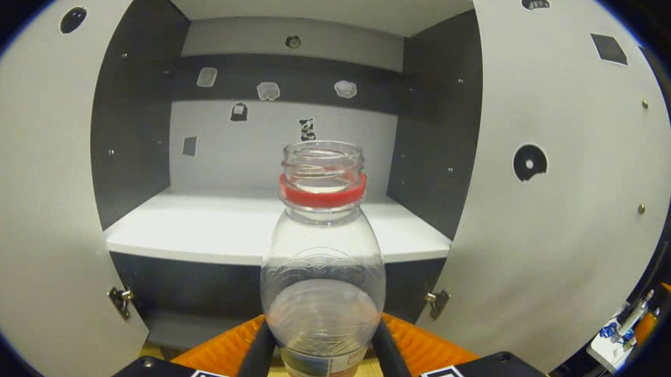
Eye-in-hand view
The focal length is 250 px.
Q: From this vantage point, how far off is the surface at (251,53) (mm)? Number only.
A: 435
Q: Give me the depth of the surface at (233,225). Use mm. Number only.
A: 318
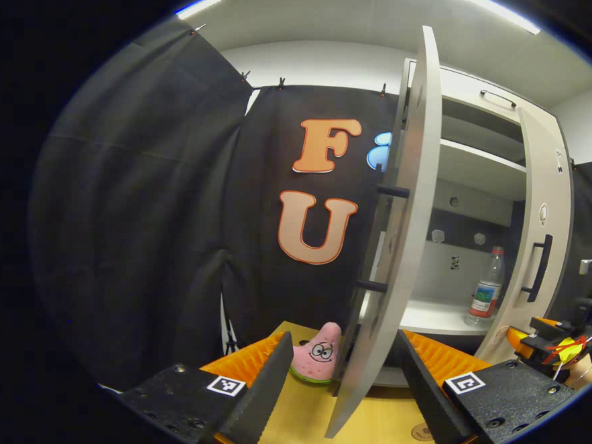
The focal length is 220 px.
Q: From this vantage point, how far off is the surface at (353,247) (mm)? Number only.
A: 807
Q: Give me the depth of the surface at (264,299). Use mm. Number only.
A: 907
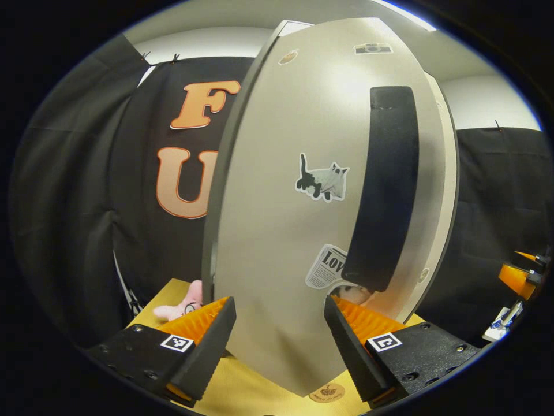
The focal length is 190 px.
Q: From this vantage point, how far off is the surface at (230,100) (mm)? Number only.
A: 661
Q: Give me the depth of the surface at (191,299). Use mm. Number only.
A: 358
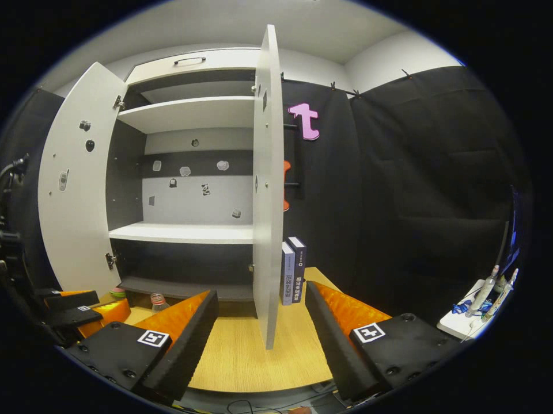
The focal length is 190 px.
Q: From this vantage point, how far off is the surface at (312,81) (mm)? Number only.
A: 1001
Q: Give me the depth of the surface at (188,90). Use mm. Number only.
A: 550
